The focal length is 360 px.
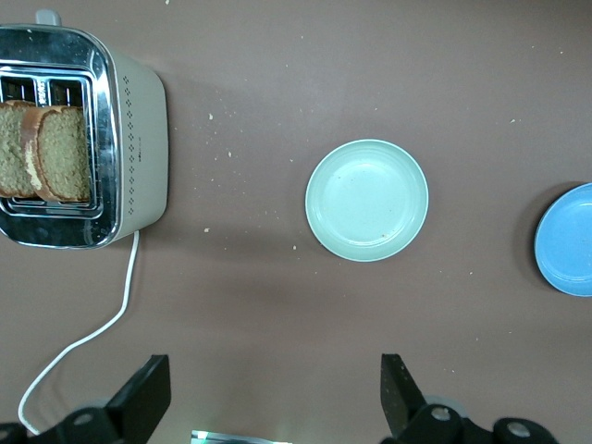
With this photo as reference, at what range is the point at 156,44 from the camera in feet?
1.790

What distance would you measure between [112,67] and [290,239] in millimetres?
350

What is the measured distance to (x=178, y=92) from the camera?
22.02 inches

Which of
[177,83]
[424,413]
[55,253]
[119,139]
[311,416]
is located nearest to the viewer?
[424,413]

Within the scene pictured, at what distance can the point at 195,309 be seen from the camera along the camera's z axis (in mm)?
631

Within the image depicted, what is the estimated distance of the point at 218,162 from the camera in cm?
58.1

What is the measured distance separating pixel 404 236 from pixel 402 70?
262mm

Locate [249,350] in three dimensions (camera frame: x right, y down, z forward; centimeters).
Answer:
(-9.0, 22.4, 64.7)

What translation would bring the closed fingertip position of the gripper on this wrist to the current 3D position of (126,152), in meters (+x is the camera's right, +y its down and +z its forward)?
(-0.195, -0.150, 0.260)

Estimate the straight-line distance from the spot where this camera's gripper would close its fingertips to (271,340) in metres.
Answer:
0.502

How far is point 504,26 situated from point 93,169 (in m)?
0.615

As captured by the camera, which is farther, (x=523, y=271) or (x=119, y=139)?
(x=523, y=271)

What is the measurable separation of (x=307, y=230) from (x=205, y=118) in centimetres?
24.4

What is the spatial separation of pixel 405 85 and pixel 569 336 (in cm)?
53.8

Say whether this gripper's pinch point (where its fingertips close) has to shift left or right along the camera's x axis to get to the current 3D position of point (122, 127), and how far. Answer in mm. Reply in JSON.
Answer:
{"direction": "left", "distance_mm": 194}

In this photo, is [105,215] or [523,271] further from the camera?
[523,271]

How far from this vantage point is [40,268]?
0.615 m

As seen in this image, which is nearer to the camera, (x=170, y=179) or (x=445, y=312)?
(x=170, y=179)

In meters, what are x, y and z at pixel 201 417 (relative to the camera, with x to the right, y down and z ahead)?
(-0.185, 0.364, 0.675)

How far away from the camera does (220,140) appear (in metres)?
0.574

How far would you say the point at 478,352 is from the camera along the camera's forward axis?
2.136 feet

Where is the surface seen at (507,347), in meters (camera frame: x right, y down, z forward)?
(0.381, 0.222, 0.649)

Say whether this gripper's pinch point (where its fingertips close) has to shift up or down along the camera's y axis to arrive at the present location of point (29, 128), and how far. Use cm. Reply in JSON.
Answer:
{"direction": "up", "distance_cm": 16.1}

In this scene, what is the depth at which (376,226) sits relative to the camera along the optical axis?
1.955ft

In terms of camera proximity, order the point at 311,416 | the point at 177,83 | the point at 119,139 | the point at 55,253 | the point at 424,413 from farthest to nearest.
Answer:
the point at 311,416, the point at 55,253, the point at 177,83, the point at 119,139, the point at 424,413

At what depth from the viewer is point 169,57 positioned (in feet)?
1.803

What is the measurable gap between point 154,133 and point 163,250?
0.203 m
